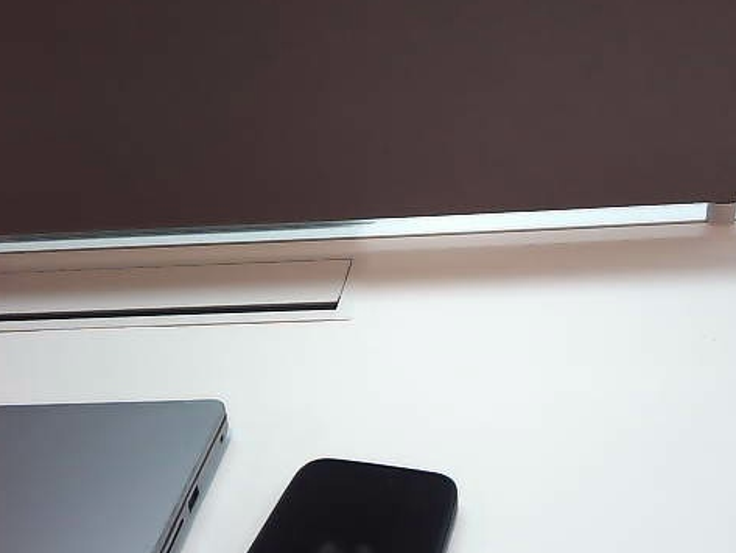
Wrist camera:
Need the closer of the spot at pixel (610,218) and the phone at pixel (374,500) to the camera.
A) the spot at pixel (610,218) B) the phone at pixel (374,500)
B) the phone at pixel (374,500)
Quick one: depth of the spot at pixel (223,348)?
A) 78.9cm B) 126.7cm C) 49.1cm
C) 49.1cm
What distance is the spot at pixel (480,457) from the camera at?
A) 73.1cm B) 17.6cm C) 35.9cm D) 148.8cm
C) 35.9cm
